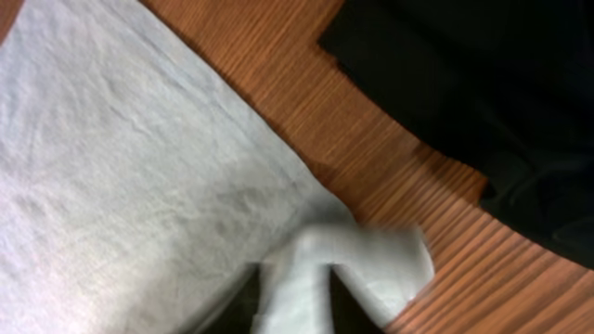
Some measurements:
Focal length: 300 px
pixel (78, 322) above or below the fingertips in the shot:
below
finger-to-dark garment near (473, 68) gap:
6.3 inches
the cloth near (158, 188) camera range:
8.8 inches
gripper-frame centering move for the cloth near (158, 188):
left 4.0 inches, down 1.5 inches
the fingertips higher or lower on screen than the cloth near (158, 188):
lower
